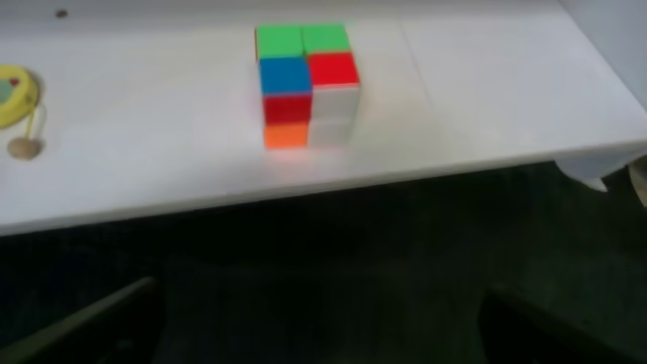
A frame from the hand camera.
[request] In the left-right direction, how far is the colour cube at x=306, y=86 from the fingers? No need to be exact.
[reply] Left 1 centimeter.
[request] How far ahead of the fingertips, in the direction they point, is the colour cube at x=306, y=86? No need to be exact.
[reply] ~10 centimeters.
